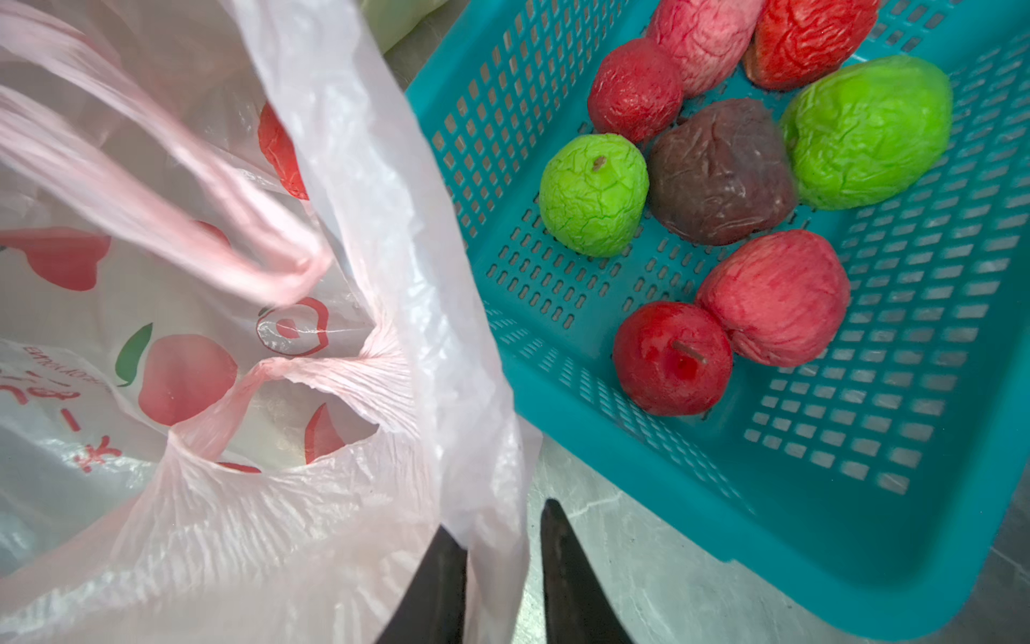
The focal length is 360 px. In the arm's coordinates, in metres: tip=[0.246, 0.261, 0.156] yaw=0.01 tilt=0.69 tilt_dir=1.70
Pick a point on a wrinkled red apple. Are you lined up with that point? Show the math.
Wrinkled red apple: pixel (674, 354)
Going straight down, the gripper lands at: (507, 522)
Offset right in the image ≈ 0.081 m
Offset up in the image ≈ 0.053 m
Image right, in the arm's axes = (cos(yaw), sin(yaw)) = (cos(0.01), sin(0.01)) = (1.000, 0.010)
Image up, in the arm's axes = (-sin(yaw), cos(yaw)) = (-0.010, 1.000)
Move = offset right × image right + offset up × image up = 0.081 × (1.000, 0.010) + 0.053 × (-0.010, 1.000) = (0.080, 0.054) m
Goal = tip + move = (0.246, 0.261) + (0.080, 0.054) = (0.326, 0.315) m
Length of the move = √(0.080² + 0.054²) = 0.097 m
Lined up (within 0.02 m)? 0.097 ≥ 0.02, so no
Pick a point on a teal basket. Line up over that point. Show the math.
Teal basket: pixel (842, 479)
Going straight down, the gripper lands at: (507, 522)
Offset right in the image ≈ 0.139 m
Offset up in the image ≈ 0.000 m
Image right, in the arm's axes = (cos(yaw), sin(yaw)) = (cos(0.01), sin(0.01)) = (1.000, 0.010)
Image up, in the arm's axes = (-sin(yaw), cos(yaw)) = (-0.010, 1.000)
Move = offset right × image right + offset up × image up = 0.139 × (1.000, 0.010) + 0.000 × (-0.010, 1.000) = (0.139, 0.001) m
Goal = tip + move = (0.246, 0.261) + (0.139, 0.001) = (0.385, 0.262) m
Length of the move = √(0.139² + 0.001²) = 0.139 m
Lined up to begin with (within 0.02 m)? 0.139 ≥ 0.02, so no
